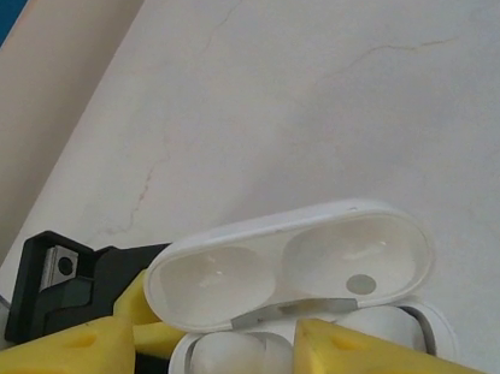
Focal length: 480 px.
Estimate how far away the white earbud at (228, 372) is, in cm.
10.2
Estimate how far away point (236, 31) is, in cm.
57.8
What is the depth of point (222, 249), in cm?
10.0
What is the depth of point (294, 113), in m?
0.476
